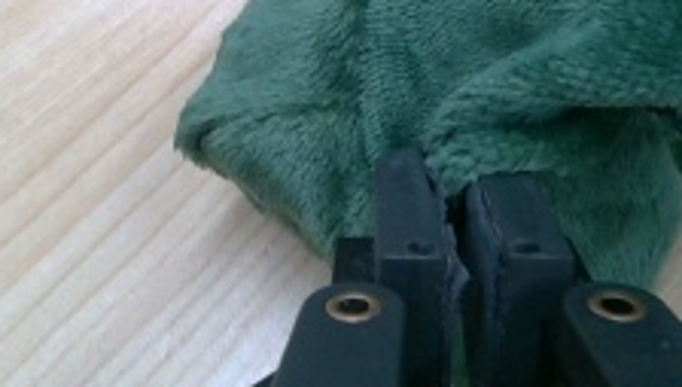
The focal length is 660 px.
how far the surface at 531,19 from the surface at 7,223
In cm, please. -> 14.7 cm.
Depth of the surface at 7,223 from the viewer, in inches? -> 7.1 in.
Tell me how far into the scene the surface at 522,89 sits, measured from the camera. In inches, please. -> 3.7 in.
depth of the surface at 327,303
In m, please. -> 0.073 m.
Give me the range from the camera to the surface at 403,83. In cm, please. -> 10.5 cm.
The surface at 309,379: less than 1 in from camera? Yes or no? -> No.
